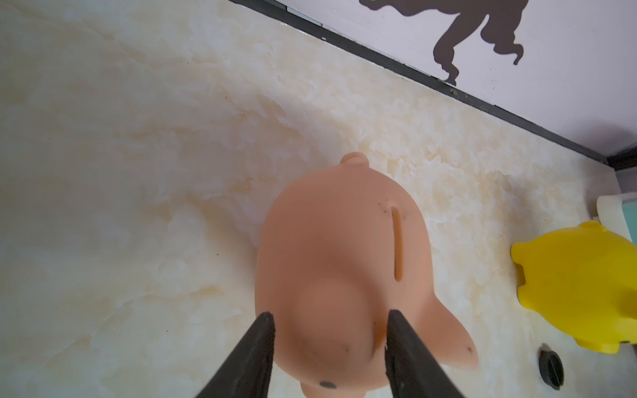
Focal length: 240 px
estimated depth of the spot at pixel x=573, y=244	25 cm
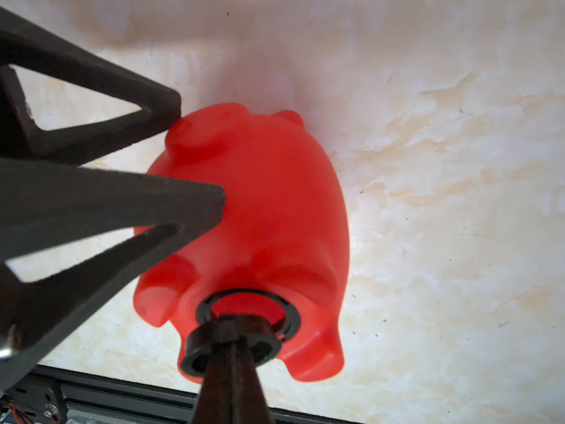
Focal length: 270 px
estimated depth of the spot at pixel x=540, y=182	20 cm
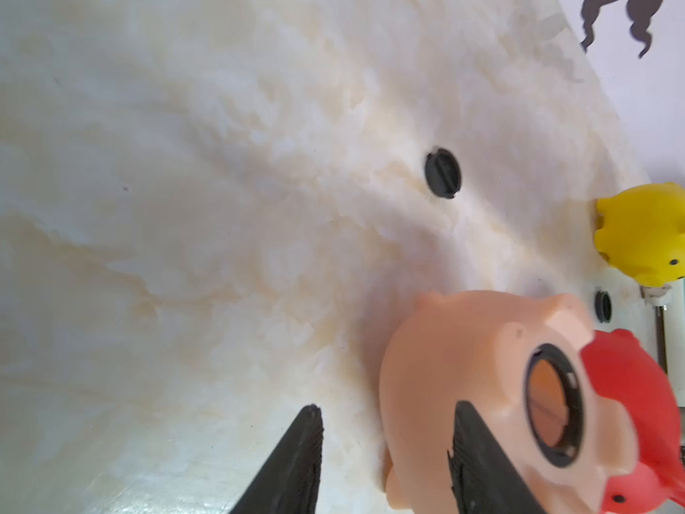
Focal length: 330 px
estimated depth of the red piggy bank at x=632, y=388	20 cm
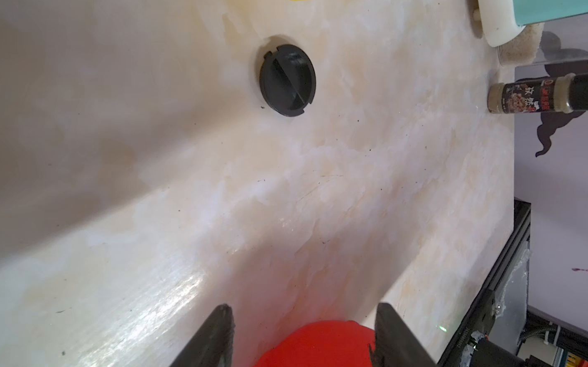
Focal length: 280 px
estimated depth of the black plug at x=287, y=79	16 cm
